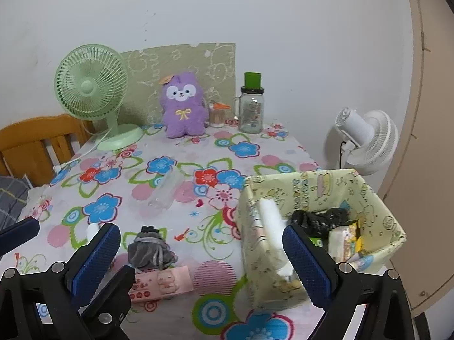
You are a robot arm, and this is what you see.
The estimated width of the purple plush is 130mm.
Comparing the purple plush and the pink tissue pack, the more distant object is the purple plush.
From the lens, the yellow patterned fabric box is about 257mm away.
